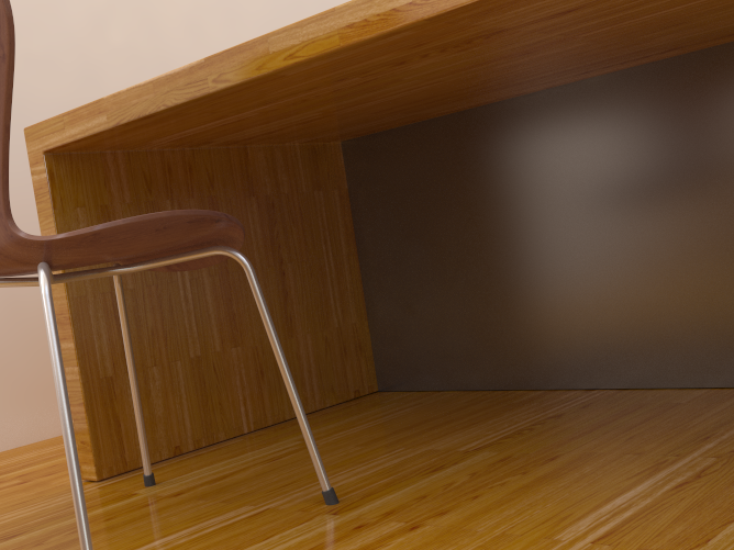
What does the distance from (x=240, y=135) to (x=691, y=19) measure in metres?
0.82

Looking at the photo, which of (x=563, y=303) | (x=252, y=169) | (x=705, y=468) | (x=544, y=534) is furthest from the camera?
(x=252, y=169)

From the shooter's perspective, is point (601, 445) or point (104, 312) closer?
point (601, 445)

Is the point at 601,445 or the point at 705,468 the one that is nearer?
the point at 705,468

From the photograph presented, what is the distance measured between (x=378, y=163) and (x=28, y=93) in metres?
0.84

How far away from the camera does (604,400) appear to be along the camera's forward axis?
1690mm

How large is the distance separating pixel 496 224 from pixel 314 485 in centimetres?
73

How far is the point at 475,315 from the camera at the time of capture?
77.1 inches

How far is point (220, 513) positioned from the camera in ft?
4.27

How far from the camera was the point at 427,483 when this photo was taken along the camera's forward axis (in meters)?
1.30

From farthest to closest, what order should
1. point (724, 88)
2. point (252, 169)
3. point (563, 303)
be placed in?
point (252, 169) → point (563, 303) → point (724, 88)

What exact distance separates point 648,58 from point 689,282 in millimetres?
379

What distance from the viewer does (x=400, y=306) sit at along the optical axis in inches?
82.0

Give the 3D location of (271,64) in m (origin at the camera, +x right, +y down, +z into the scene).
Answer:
(-0.12, -0.26, 1.22)

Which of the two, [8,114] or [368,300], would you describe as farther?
[368,300]

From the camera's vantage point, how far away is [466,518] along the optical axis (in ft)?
3.66

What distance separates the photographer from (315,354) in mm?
2024

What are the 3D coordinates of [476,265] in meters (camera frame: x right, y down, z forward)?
(0.22, -0.02, 1.94)

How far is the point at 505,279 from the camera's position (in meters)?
1.90

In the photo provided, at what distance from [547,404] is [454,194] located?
1.56ft

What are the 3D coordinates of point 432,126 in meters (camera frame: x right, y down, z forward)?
(0.13, -0.30, 1.97)

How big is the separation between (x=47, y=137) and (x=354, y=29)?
69 centimetres

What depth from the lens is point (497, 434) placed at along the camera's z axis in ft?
5.06
